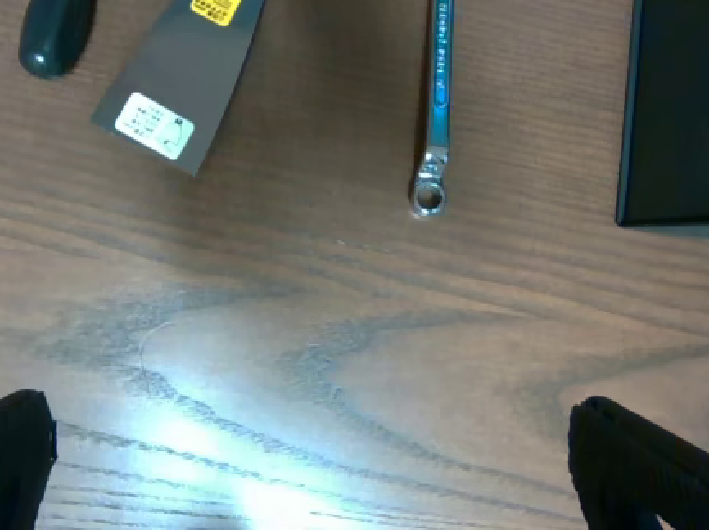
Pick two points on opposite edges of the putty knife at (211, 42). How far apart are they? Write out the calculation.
Real span ≈ 4.0 cm
Opposite edges: (162, 16), (244, 59)
Apparent span = √((244 − 162)² + (59 − 16)²) = 93 px
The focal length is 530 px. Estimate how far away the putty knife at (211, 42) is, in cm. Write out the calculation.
Depth = focal length × real span / apparent span = 530 × 4.0 / 93 = 22.8 cm
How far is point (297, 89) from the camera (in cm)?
24.1
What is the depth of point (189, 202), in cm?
23.4
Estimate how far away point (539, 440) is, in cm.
24.9
